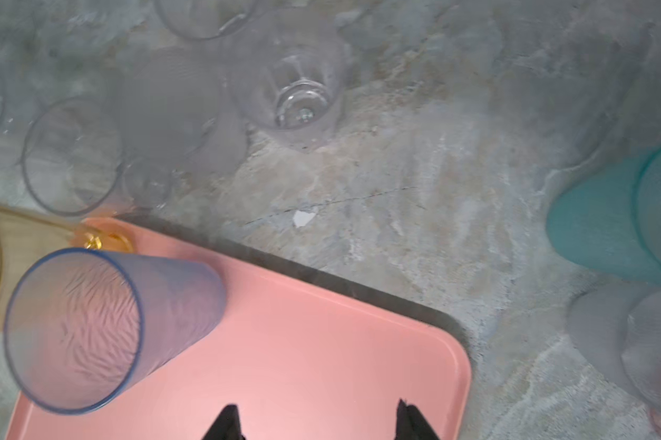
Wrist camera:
### Would the teal tumbler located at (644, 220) sit on the left once the photo is rotated through 180 degrees?
Yes.

### After a pan to centre the teal tumbler that goes twice as far as needed, on which side of centre does the teal tumbler end up, left or right?
Left.

